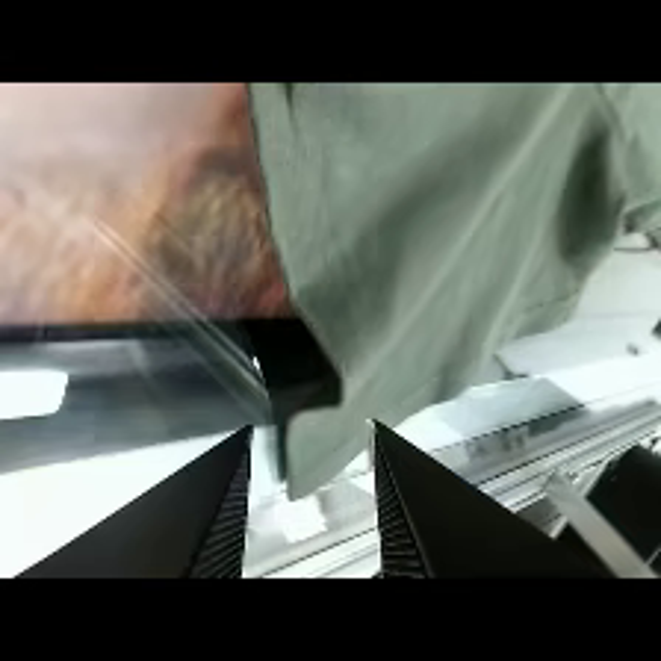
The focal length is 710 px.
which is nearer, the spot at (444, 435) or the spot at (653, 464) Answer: That would be the spot at (444, 435).
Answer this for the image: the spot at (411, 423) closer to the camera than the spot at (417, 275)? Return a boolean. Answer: False
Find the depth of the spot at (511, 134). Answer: Maybe 25.4 cm.
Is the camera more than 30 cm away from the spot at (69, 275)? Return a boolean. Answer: False
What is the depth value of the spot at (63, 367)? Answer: About 20.0 cm from the camera.
